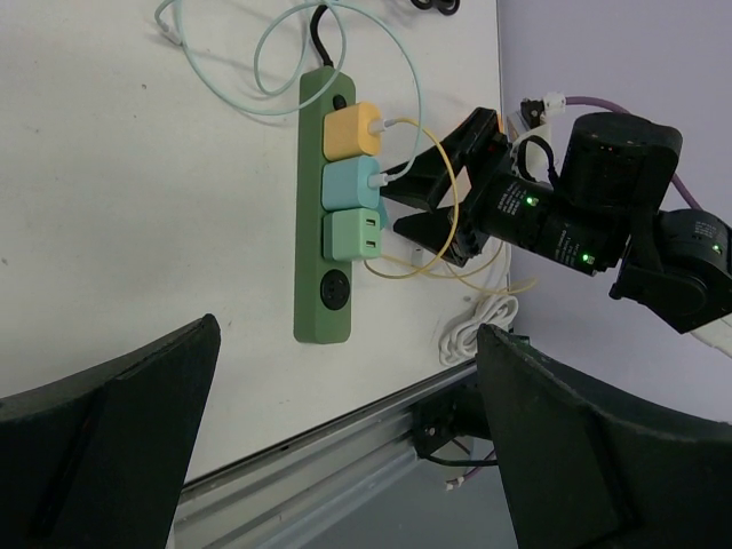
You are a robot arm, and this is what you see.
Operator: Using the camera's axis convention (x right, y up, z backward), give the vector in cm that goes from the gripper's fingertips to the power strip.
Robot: (-2.9, 0.6, -23.9)
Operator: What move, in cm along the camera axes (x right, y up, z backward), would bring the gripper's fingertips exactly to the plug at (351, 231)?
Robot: (-0.4, 5.5, -21.3)
